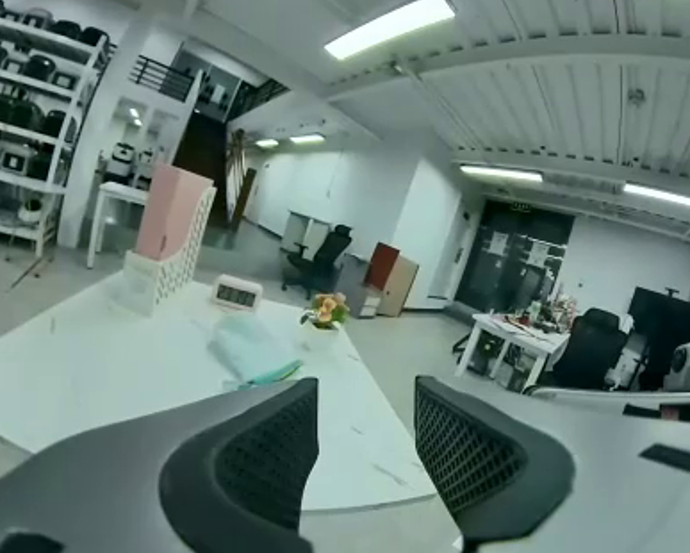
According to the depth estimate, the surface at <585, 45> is 1.0 m from the camera.
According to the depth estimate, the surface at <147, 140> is 3.7 m from the camera.
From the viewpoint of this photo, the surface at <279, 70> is 2.8 m away.
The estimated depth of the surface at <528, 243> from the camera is 3.9 m.
